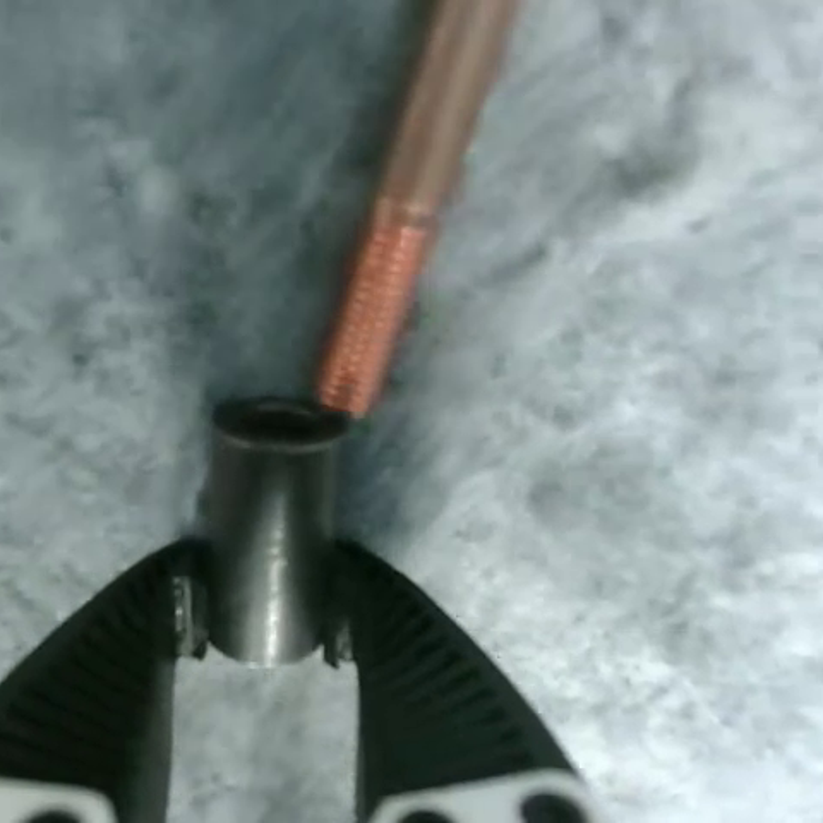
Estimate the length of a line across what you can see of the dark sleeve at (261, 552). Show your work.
True size: about 3.6 cm
Endpoints: (246, 662), (283, 398)
Apparent size = sqrt((283 - 246)^2 + (662 - 398)^2) = 267 px
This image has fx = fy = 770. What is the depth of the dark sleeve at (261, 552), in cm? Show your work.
Distance = focal length * true size / apparent size = 770 * 3.6 / 267 = 10.4 cm
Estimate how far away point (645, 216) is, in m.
0.10
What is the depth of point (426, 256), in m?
0.10
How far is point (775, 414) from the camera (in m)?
0.10
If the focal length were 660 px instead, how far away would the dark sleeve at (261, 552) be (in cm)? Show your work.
Distance = focal length * true size / apparent size = 660 * 3.6 / 267 = 8.9 cm
